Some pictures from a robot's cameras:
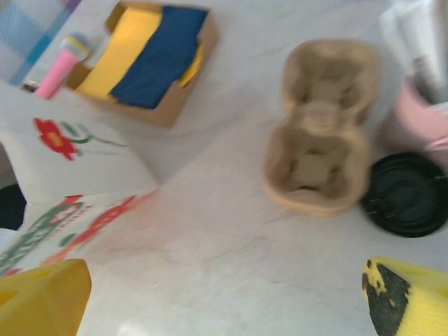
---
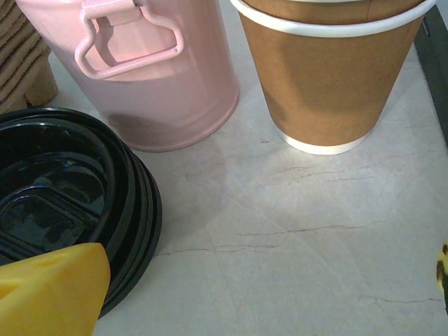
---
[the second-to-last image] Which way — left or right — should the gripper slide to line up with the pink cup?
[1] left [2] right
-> [2]
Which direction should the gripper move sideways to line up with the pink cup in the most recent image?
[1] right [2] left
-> [2]
